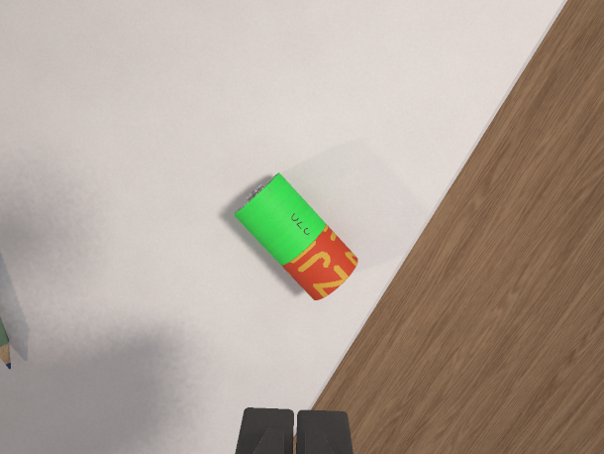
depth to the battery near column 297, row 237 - 20 cm
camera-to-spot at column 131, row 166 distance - 22 cm
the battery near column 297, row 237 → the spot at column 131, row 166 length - 8 cm
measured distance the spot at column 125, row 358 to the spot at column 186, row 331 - 4 cm
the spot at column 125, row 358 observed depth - 25 cm
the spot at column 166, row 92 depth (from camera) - 21 cm
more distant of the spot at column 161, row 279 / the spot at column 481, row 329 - the spot at column 481, row 329
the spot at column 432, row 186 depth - 22 cm
